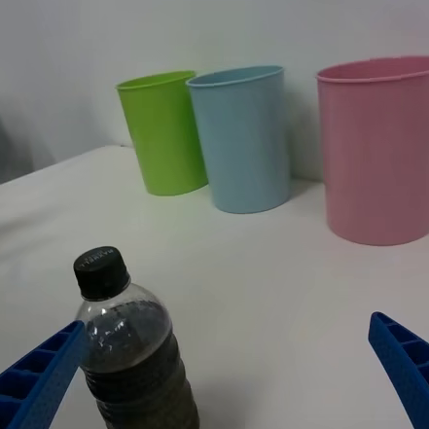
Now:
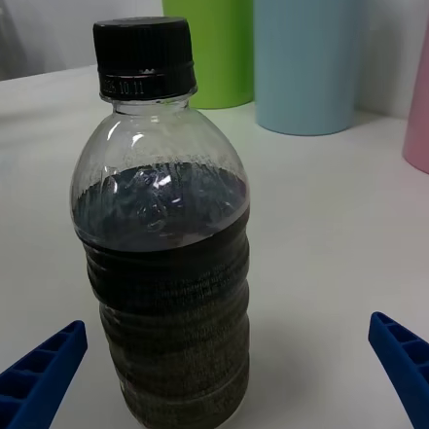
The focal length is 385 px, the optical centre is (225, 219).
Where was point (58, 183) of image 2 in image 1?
[57, 286]
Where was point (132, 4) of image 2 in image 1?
[101, 101]
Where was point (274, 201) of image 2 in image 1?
[224, 281]
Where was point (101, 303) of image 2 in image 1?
[96, 399]
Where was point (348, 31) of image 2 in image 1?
[269, 133]
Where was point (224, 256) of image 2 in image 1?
[158, 364]
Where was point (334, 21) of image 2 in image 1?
[255, 129]
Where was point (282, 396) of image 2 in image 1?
out of view
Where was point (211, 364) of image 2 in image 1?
[165, 423]
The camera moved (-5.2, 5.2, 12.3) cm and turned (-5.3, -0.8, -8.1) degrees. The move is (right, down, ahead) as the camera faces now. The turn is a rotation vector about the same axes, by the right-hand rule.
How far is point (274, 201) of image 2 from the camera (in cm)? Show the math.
Same point in image 1: (224, 281)
Lens distortion: small
Without the rotation = (224, 281) rotated by (5.3, 0.8, 8.1) degrees = (223, 245)
Shift in x = 223 - 274 = -51 px
Pixels from centre = 223 - 225 = -2 px
Depth = (focal length * move right - pixels from centre * move ahead) / shift = (385 * (-5.2) - (-2) * 12.3) / (-51) = (-2002 - (-24.6)) / (-51) = -1977.4 / (-51) = 38.8 cm
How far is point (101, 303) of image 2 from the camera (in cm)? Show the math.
Same point in image 1: (96, 399)
Lens distortion: small
Without the rotation = (96, 399) rotated by (5.3, 0.8, 8.1) degrees = (86, 338)
Shift in y = 338 - 303 = 35 px
Pixels from centre = 338 - 219 = 119 px
Depth = (focal length * move down - pixels from centre * move ahead) / shift = (385 * 5.2 - 119 * 12.3) / 35 = (2002 - 1463.7) / 35 = 538.3 / 35 = 15.4 cm
